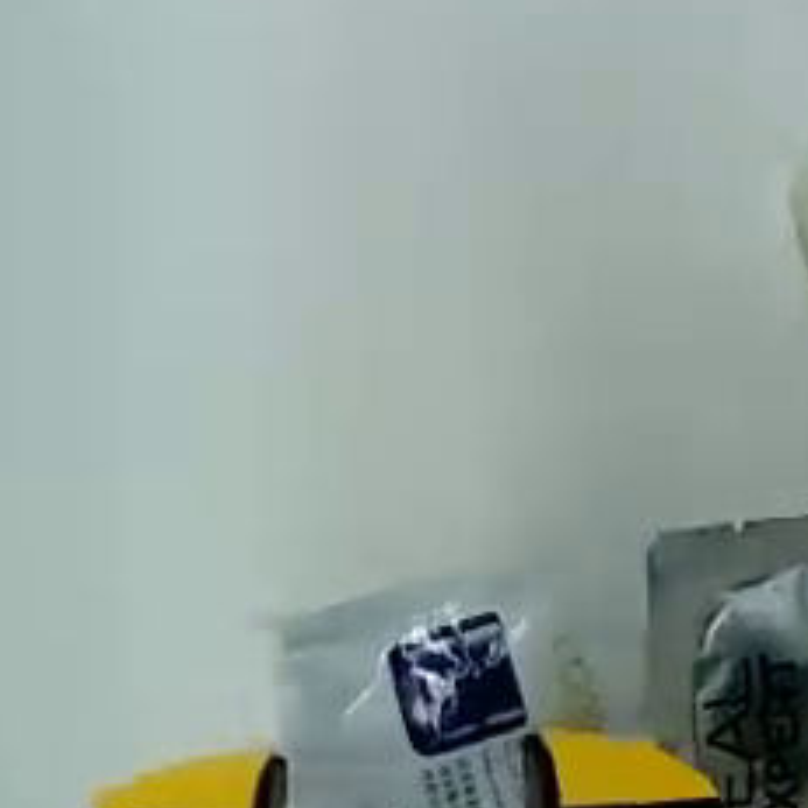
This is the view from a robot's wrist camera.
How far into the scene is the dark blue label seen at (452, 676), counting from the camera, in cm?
Approx. 12.9 cm

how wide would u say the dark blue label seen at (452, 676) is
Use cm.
Approx. 2.1 cm

